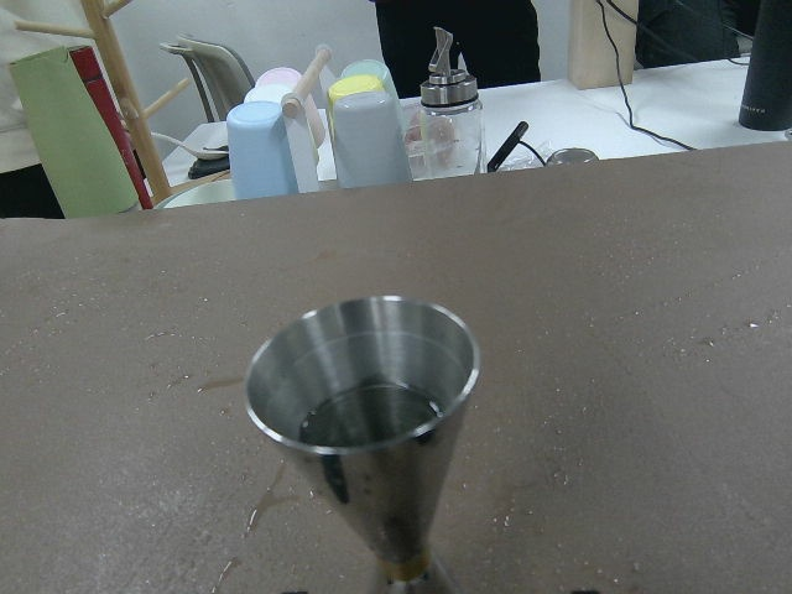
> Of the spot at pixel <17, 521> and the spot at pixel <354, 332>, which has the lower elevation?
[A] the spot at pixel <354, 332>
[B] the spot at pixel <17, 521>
B
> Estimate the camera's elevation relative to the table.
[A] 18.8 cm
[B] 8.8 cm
A
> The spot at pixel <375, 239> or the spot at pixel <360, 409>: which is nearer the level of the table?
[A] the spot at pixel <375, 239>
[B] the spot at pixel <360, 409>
A
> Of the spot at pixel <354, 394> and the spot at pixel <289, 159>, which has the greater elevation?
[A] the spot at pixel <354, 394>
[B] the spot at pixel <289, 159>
A
